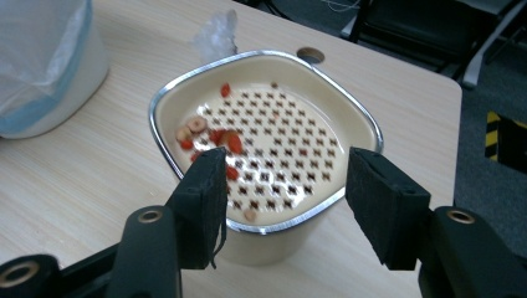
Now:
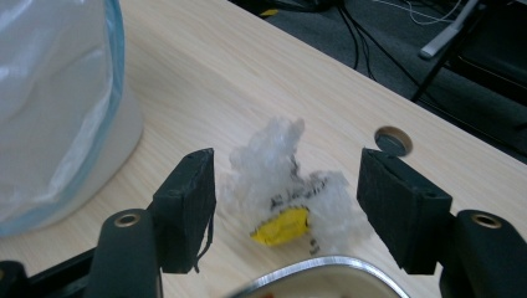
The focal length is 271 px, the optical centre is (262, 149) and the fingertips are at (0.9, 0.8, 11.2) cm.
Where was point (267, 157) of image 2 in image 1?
[214, 37]
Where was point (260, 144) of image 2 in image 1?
[207, 32]
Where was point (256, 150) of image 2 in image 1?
[205, 36]
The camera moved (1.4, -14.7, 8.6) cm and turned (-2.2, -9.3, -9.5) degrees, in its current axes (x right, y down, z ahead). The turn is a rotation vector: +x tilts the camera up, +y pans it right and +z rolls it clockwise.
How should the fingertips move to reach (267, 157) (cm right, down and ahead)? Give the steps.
Same point in image 1: (214, 37)
Lens distortion: small
Corrected for the turn = (214, 37) rotated by (2.2, 9.3, 9.5) degrees = (278, 23)
Disparity in y = 23 - 157 = -134 px
Pixels from centre = 23 - 149 = -126 px
Depth = (focal length × move down - pixels from centre × move ahead) / disparity = (271 × (-14.7) - (-126) × 8.6) / (-134) = (-3983.7 - (-1083.6)) / (-134) = -2900.1 / (-134) = 21.6 cm
Right of the camera = (x - centre x) × depth / focal length = (267 - 262) × 21.6 / 271 = 0.4 cm
Down from the camera = (y - centre y) × depth / focal length = (157 - 149) × 21.6 / 271 = 0.6 cm
Offset = (right, down, depth) - fingertips = (0.4, 0.6, 21.6) - (0.9, 0.8, 11.2) = (-0.5, -0.2, 10.4) cm
Would the fingertips close on that exact spot? no
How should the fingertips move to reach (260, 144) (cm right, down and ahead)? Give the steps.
Same point in image 1: (207, 32)
Lens distortion: small
Corrected for the turn = (207, 32) rotated by (2.2, 9.3, 9.5) degrees = (272, 17)
Disparity in y = 17 - 144 = -127 px
Pixels from centre = 17 - 149 = -132 px
Depth = (focal length × move down - pixels from centre × move ahead) / disparity = (271 × (-14.7) - (-132) × 8.6) / (-127) = (-3983.7 - (-1135.2)) / (-127) = -2848.5 / (-127) = 22.4 cm
Right of the camera = (x - centre x) × depth / focal length = (260 - 262) × 22.4 / 271 = -0.2 cm
Down from the camera = (y - centre y) × depth / focal length = (144 - 149) × 22.4 / 271 = -0.4 cm
Offset = (right, down, depth) - fingertips = (-0.2, -0.4, 22.4) - (0.9, 0.8, 11.2) = (-1.1, -1.2, 11.2) cm
Would the fingertips close on that exact spot? no
